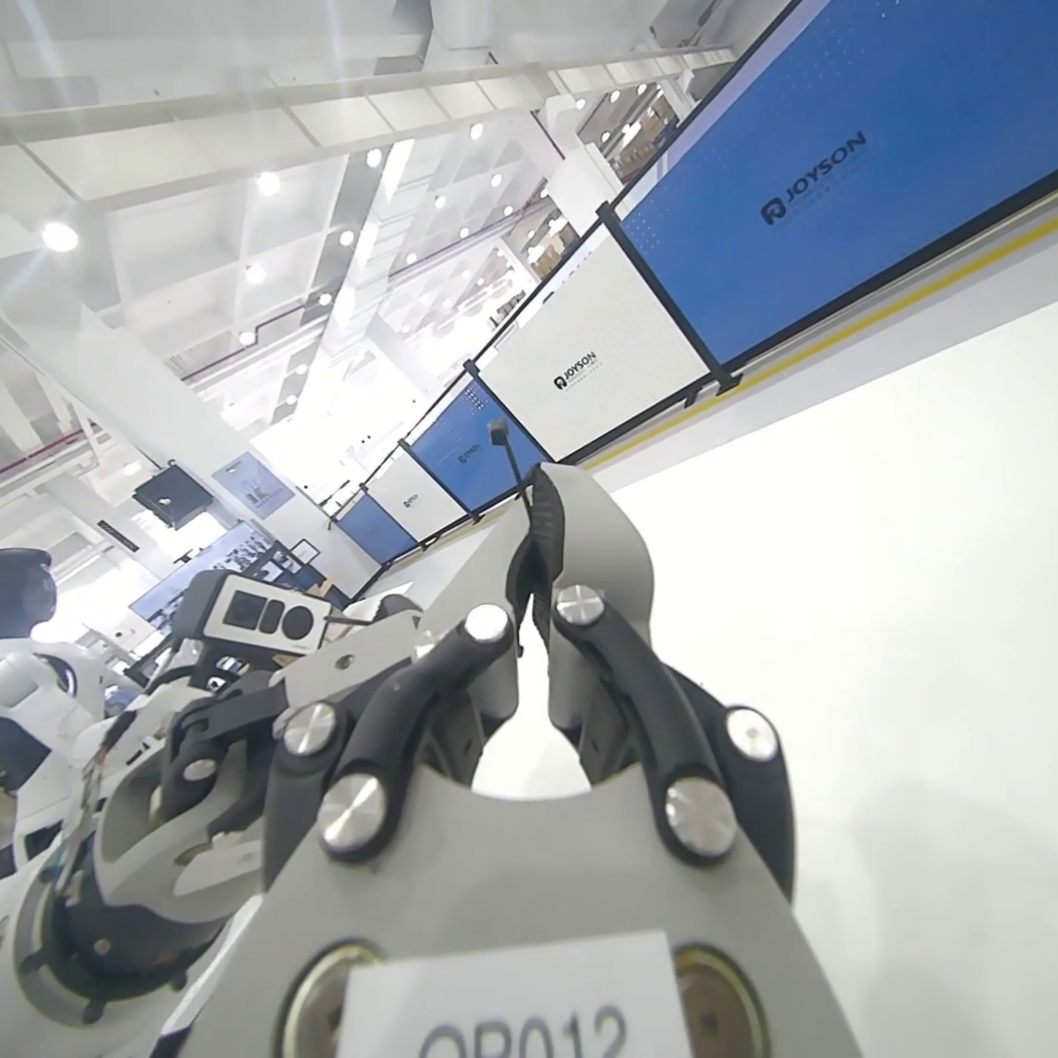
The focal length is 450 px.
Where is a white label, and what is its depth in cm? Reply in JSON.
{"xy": [603, 997], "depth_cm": 4.4}
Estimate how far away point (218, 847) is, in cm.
14.8
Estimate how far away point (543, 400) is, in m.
3.132
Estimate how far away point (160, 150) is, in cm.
261.1
